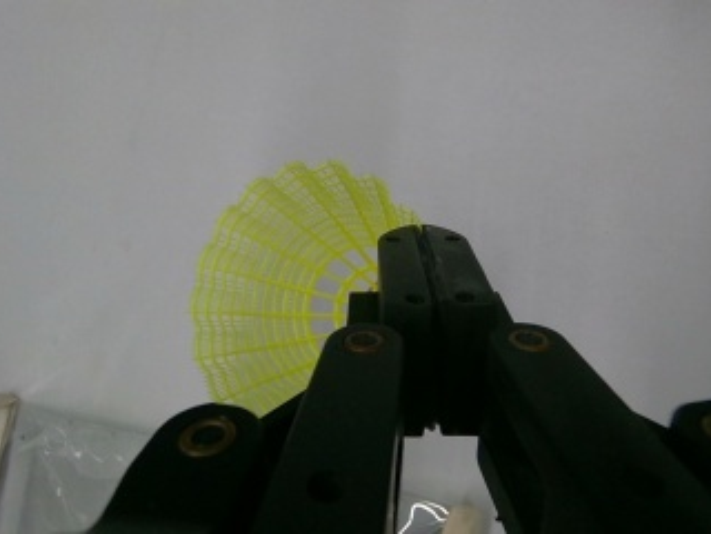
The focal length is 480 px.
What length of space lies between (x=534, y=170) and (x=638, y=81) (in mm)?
61

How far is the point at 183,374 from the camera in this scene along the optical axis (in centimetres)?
24.2

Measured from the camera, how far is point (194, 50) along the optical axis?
0.27m

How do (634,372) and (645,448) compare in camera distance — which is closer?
(645,448)

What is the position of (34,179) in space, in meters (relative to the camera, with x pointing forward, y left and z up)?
(0.286, 0.183, 0.050)

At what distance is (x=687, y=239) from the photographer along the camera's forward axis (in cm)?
19.1

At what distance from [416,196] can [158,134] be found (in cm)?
14.7

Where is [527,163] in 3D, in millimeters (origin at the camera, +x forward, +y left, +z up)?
(213, -78, 47)

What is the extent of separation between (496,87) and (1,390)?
0.30m

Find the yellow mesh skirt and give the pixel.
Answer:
(283, 290)

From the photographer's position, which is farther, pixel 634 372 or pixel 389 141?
pixel 389 141

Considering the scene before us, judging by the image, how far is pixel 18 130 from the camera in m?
0.29

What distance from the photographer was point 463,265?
0.329 feet

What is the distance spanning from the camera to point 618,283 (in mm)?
196

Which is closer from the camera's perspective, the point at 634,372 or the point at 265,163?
the point at 634,372

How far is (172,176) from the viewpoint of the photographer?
0.26 meters

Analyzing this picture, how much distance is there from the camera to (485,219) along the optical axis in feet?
0.70

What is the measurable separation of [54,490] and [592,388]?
0.28m
